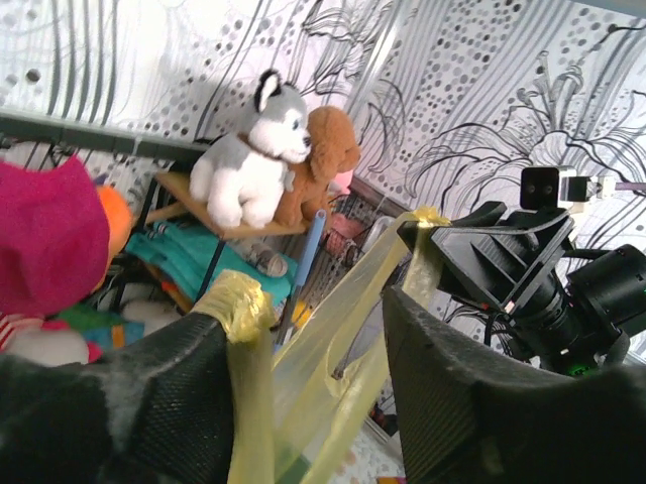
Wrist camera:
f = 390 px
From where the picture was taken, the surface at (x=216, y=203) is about 59.9 cm away.
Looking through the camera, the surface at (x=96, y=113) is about 59.2 cm away.
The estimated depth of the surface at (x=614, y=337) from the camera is 30.6 cm.
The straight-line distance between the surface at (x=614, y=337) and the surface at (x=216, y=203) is 50.9 cm.
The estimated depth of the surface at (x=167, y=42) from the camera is 60.4 cm.
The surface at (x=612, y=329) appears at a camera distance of 30.5 cm.
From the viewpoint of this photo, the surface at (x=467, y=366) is 7.5 cm away.
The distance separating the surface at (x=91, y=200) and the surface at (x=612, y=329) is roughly 61.7 cm.
